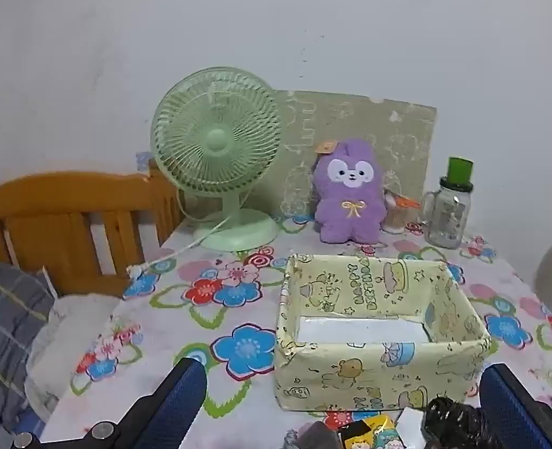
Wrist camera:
depth to the spot at [452, 406] ... 22.5 cm.
real distance the spot at [501, 188] to the spot at [444, 142] ... 20.3 cm.
proximity winner the spot at [76, 226] vs the spot at [444, 142] ... The spot at [444, 142].
the spot at [451, 394] → the spot at [263, 18] length ... 72.6 cm.
distance from the spot at [452, 406] to the spot at [459, 410] ... 0.7 cm.
the spot at [459, 410] z distance from camera ... 21.9 cm.
camera-nearest of the spot at [501, 188] and the spot at [451, 394] ... The spot at [451, 394].
